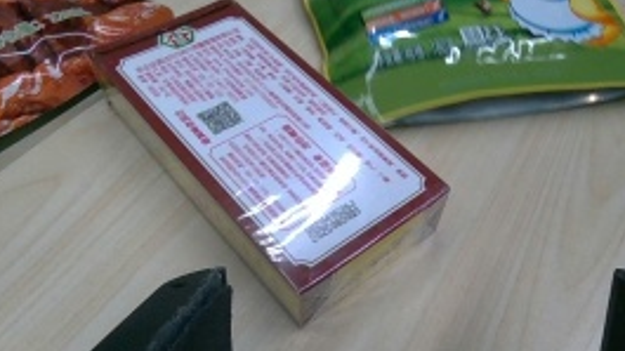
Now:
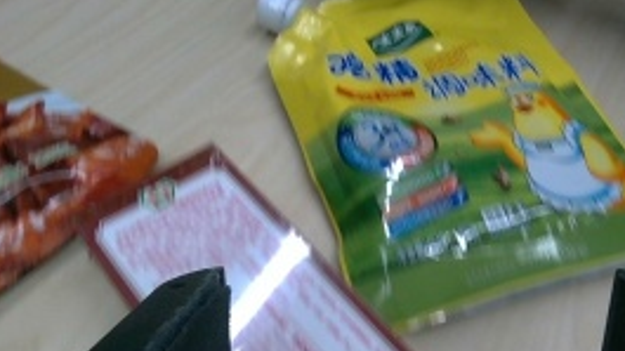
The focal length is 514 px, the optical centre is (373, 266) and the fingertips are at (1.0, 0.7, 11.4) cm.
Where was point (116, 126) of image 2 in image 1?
out of view
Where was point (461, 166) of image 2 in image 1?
out of view
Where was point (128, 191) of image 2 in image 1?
[147, 33]
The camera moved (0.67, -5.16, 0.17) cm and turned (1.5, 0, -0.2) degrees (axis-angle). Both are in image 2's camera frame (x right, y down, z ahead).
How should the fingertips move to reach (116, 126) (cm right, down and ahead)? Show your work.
Match in image 1: out of view, so can't triangulate
Estimated depth ≈ 22.0 cm
Right of the camera = (x - centre x) × depth / focal length = (116 - 373) × 22.0 / 514 = -11.0 cm
Down from the camera = (y - centre y) × depth / focal length = (126 - 266) × 22.0 / 514 = -6.0 cm
Offset = (right, down, depth) - fingertips = (-11.0, -6.0, 22.0) - (1.0, 0.7, 11.4) = (-12.0, -6.7, 10.6) cm
Between the fingers? no
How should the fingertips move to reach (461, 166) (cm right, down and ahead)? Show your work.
Match in image 1: out of view, so can't triangulate
Estimated depth ≈ 21.2 cm
Right of the camera = (x - centre x) × depth / focal length = (461 - 373) × 21.2 / 514 = 3.6 cm
Down from the camera = (y - centre y) × depth / focal length = (166 - 266) × 21.2 / 514 = -4.1 cm
Offset = (right, down, depth) - fingertips = (3.6, -4.1, 21.2) - (1.0, 0.7, 11.4) = (2.6, -4.8, 9.8) cm
Between the fingers? no
